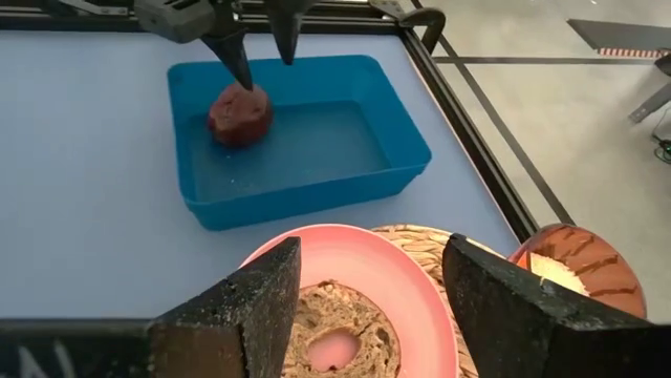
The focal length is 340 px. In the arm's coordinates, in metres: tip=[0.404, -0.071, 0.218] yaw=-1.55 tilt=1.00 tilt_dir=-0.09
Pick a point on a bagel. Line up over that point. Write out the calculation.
Bagel: pixel (336, 326)
Where the gripper would land: (310, 357)
Error right in the picture ≈ 0.019 m
Error up in the picture ≈ 0.024 m
Picture right, in the arm's axes = (cos(yaw), sin(yaw)) = (cos(-1.55), sin(-1.55)) = (0.021, -1.000)
Picture up, in the arm's axes = (-sin(yaw), cos(yaw)) = (1.000, 0.021)
Move = error right · picture right + error up · picture up = 0.019 · (0.021, -1.000) + 0.024 · (1.000, 0.021) = (0.024, -0.018) m
New position = tip + move = (0.404, -0.071) + (0.024, -0.018) = (0.428, -0.089) m
Distance to move = √(0.024² + (-0.018)²) = 0.030 m
Lined up before moving (within 0.02 m)? 0.030 ≥ 0.02, so no
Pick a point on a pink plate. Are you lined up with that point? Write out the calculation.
Pink plate: pixel (404, 277)
Where the gripper would land: (310, 357)
Error right in the picture ≈ 0.085 m
Error up in the picture ≈ 0.072 m
Picture right, in the arm's axes = (cos(yaw), sin(yaw)) = (cos(-1.55), sin(-1.55)) = (0.021, -1.000)
Picture up, in the arm's axes = (-sin(yaw), cos(yaw)) = (1.000, 0.021)
Move = error right · picture right + error up · picture up = 0.085 · (0.021, -1.000) + 0.072 · (1.000, 0.021) = (0.074, -0.083) m
New position = tip + move = (0.404, -0.071) + (0.074, -0.083) = (0.478, -0.154) m
Distance to move = √(0.074² + (-0.083)²) = 0.111 m
Lined up (within 0.02 m)? 0.111 ≥ 0.02, so no
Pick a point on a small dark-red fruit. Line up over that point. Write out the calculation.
Small dark-red fruit: pixel (239, 113)
Where the gripper would land: (310, 357)
Error right in the picture ≈ -0.090 m
Error up in the picture ≈ 0.230 m
Picture right, in the arm's axes = (cos(yaw), sin(yaw)) = (cos(-1.55), sin(-1.55)) = (0.021, -1.000)
Picture up, in the arm's axes = (-sin(yaw), cos(yaw)) = (1.000, 0.021)
Move = error right · picture right + error up · picture up = -0.090 · (0.021, -1.000) + 0.230 · (1.000, 0.021) = (0.228, 0.095) m
New position = tip + move = (0.404, -0.071) + (0.228, 0.095) = (0.632, 0.024) m
Distance to move = √(0.228² + 0.095²) = 0.247 m
Lined up before moving (within 0.02 m)? 0.247 ≥ 0.02, so no
